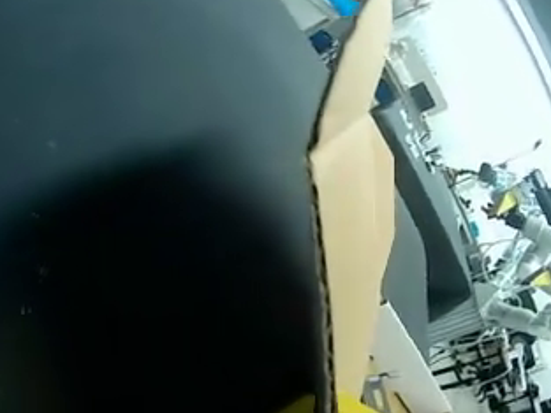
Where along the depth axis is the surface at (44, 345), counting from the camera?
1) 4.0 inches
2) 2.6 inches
1
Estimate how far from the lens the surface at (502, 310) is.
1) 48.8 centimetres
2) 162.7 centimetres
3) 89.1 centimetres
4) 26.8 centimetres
2
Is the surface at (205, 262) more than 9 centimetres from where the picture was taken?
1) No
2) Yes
2
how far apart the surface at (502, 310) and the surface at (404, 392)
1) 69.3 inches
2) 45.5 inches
1
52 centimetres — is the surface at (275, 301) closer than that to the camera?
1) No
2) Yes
2
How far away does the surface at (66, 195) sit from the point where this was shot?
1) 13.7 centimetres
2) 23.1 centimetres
1
